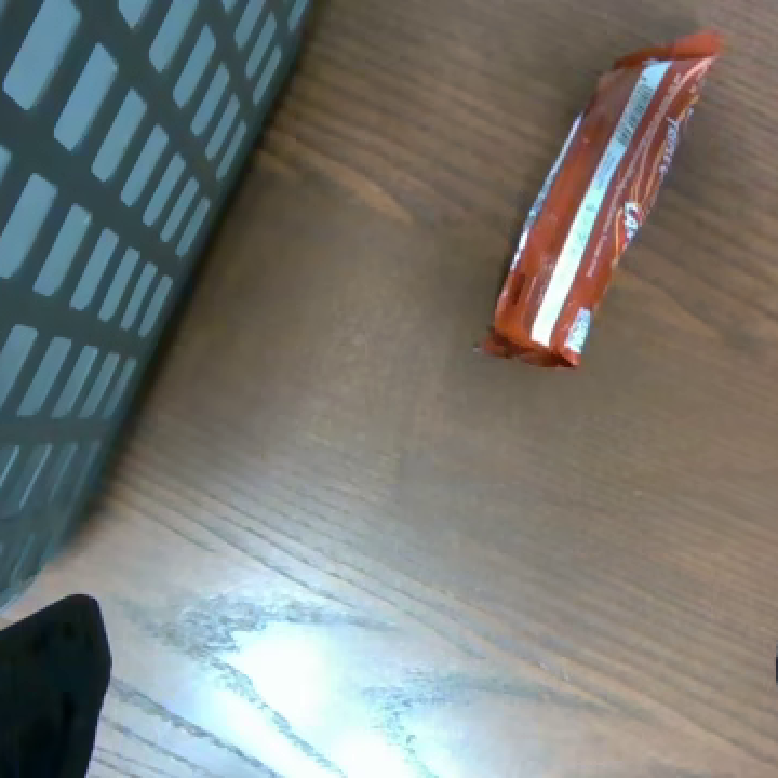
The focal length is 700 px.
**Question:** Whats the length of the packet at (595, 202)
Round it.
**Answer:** 6 inches

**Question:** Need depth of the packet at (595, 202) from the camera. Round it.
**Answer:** 12 inches

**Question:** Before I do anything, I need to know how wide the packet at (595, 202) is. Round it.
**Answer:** 2 inches

